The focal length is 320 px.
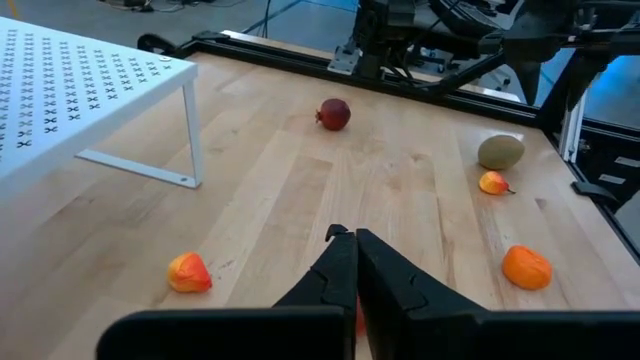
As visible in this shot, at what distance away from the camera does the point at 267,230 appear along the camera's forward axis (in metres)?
0.33

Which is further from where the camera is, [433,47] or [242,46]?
[433,47]

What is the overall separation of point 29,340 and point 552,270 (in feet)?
1.52

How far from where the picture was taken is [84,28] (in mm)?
2970

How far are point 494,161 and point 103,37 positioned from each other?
11.522 ft

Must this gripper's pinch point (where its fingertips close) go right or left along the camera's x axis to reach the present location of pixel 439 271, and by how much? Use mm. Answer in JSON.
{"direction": "right", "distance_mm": 106}

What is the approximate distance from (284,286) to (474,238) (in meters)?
0.22

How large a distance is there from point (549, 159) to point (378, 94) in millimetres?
320

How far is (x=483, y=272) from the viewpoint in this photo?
1.070ft

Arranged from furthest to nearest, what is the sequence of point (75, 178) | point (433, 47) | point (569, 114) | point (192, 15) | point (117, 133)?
point (192, 15), point (433, 47), point (569, 114), point (117, 133), point (75, 178)

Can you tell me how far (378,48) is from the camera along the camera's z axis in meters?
0.64

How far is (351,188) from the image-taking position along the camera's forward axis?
15.73 inches

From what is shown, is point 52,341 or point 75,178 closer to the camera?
point 52,341

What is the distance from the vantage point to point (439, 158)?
19.18 inches

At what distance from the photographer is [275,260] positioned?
300 millimetres

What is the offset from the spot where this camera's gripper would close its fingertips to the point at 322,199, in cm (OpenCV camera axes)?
(-1.0, 0.0, 26.7)

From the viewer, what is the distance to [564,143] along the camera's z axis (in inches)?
22.11

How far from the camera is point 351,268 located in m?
0.08

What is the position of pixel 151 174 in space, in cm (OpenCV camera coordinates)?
(-19.2, -1.0, 36.2)

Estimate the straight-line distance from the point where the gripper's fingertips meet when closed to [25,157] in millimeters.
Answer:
169

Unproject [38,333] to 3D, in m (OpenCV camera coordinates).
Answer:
(-0.197, 0.104, 0.223)

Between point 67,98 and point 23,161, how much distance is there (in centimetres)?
6.9

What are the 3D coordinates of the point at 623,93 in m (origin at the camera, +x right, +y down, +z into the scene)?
(3.233, -0.965, 3.443)

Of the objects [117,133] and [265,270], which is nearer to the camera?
[265,270]

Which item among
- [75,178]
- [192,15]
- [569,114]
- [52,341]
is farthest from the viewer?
[192,15]

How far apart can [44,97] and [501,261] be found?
416 mm

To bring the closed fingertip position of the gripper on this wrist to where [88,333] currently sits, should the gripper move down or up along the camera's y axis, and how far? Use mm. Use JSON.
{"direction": "down", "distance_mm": 88}
